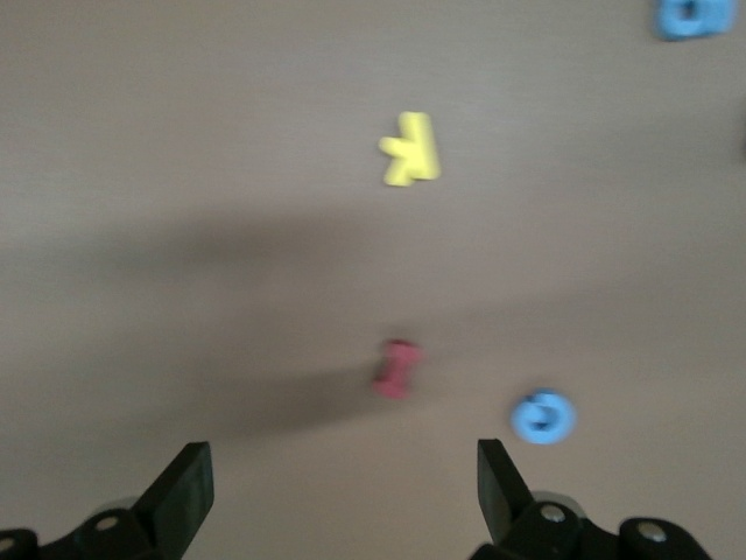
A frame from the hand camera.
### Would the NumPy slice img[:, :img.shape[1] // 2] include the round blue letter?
no

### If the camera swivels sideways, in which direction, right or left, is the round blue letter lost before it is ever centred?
left

